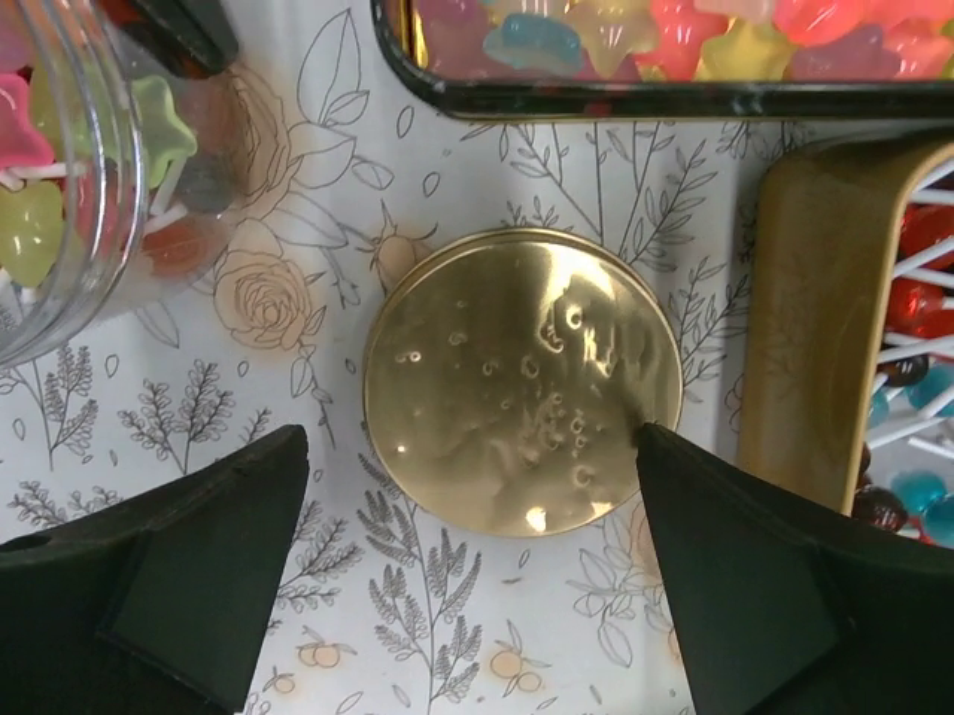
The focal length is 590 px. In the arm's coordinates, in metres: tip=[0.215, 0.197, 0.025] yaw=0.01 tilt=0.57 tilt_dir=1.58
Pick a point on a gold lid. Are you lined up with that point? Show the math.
Gold lid: pixel (522, 356)
Where the gripper would land: (472, 434)
Gap right in the image ~ 0.012 m
Gap up in the image ~ 0.022 m
Image right, in the arm's axes = (cos(yaw), sin(yaw)) = (cos(0.01), sin(0.01)) = (1.000, 0.010)
Image up, in the arm's axes = (-sin(yaw), cos(yaw)) = (-0.010, 1.000)
Move = gap right * image right + gap up * image up = 0.012 * (1.000, 0.010) + 0.022 * (-0.010, 1.000) = (0.012, 0.022) m
New position = tip + move = (0.215, 0.197) + (0.012, 0.022) = (0.227, 0.219) m
Distance to move = sqrt(0.012**2 + 0.022**2) = 0.025 m
Lined up (within 0.02 m)? 0.025 >= 0.02, so no
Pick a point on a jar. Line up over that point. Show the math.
Jar: pixel (124, 122)
Where the gripper would land: (472, 434)
Gap right in the image ~ -0.055 m
Gap up in the image ~ 0.073 m
Image right, in the arm's axes = (cos(yaw), sin(yaw)) = (cos(0.01), sin(0.01)) = (1.000, 0.010)
Image up, in the arm's axes = (-sin(yaw), cos(yaw)) = (-0.010, 1.000)
Move = gap right * image right + gap up * image up = -0.055 * (1.000, 0.010) + 0.073 * (-0.010, 1.000) = (-0.056, 0.072) m
New position = tip + move = (0.215, 0.197) + (-0.056, 0.072) = (0.159, 0.269) m
Distance to move = sqrt((-0.056)**2 + 0.072**2) = 0.091 m
Already lined up (within 0.02 m)? 0.091 >= 0.02, so no
